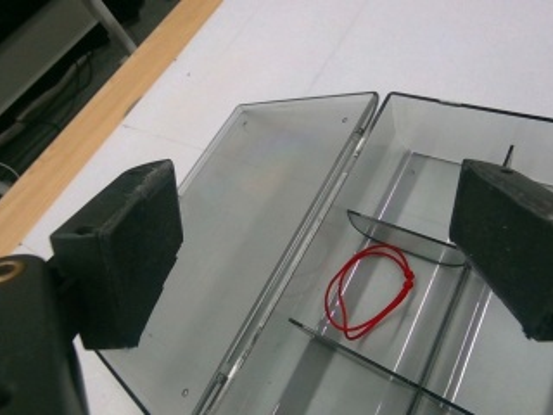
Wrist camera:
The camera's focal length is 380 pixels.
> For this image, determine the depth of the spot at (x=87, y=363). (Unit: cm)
around 22.2 centimeters
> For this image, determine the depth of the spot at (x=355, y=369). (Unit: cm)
around 16.9 centimeters
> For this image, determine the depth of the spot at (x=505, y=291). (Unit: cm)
around 8.3 centimeters
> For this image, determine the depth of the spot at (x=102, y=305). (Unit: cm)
around 7.5 centimeters
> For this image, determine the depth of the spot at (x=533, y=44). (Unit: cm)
around 22.7 centimeters
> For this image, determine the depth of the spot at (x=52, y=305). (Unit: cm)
around 6.3 centimeters
